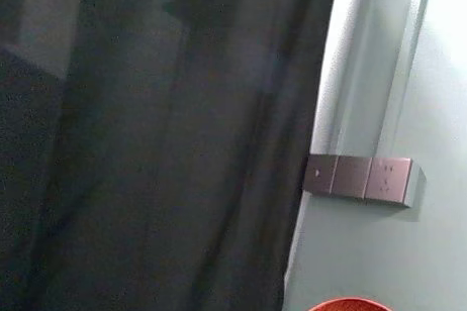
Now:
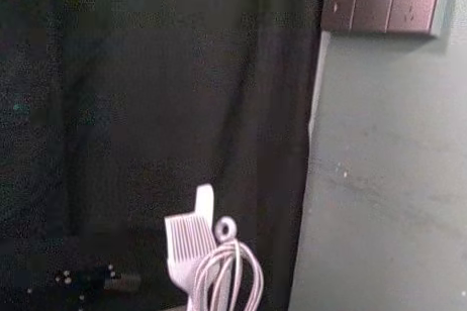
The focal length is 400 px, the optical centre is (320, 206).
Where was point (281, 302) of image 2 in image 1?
out of view
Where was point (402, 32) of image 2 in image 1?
[378, 200]
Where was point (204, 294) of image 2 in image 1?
out of view
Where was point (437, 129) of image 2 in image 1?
[412, 293]
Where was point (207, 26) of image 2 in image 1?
[196, 182]
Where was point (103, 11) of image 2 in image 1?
[99, 165]
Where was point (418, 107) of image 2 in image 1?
[394, 269]
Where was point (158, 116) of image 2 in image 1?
[132, 263]
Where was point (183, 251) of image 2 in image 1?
out of view
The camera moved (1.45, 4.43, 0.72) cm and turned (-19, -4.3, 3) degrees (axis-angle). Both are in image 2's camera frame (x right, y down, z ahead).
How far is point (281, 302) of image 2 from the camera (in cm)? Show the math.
Match in image 1: out of view, so can't triangulate
Depth by eye ≈ 105.8 cm
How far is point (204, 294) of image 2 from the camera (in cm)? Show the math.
Match in image 1: out of view, so can't triangulate
Depth by eye ≈ 28.1 cm
